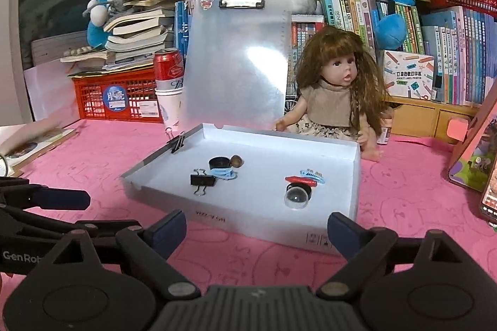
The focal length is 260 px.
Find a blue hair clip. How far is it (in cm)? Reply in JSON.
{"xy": [308, 173], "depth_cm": 37.1}
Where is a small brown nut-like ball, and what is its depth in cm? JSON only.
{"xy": [236, 160], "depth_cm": 40.7}
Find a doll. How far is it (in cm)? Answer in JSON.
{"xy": [341, 102], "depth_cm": 45.9}
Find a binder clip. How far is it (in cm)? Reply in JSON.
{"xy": [200, 179], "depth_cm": 36.2}
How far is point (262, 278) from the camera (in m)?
0.225
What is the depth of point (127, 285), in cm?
5.3
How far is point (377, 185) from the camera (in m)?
0.363
